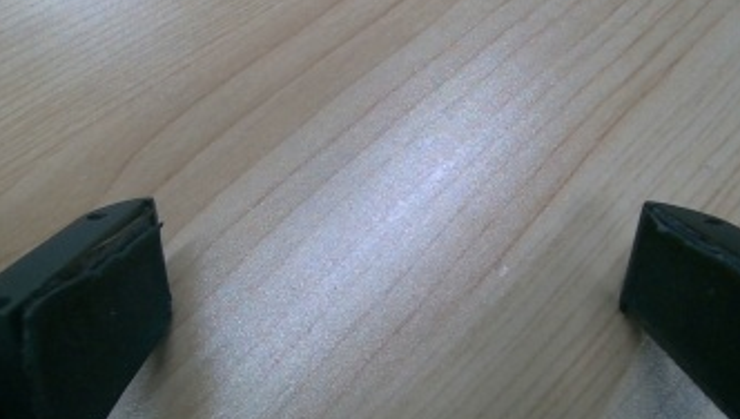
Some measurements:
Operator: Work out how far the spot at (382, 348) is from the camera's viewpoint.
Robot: approx. 10.6 centimetres
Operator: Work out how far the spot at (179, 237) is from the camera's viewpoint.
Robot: approx. 11.4 centimetres
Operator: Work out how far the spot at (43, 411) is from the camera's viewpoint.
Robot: approx. 5.9 centimetres
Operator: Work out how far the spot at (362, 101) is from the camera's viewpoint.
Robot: approx. 13.0 centimetres
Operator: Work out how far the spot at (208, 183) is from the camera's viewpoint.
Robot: approx. 11.9 centimetres
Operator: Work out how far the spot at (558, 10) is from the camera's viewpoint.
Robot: approx. 14.5 centimetres
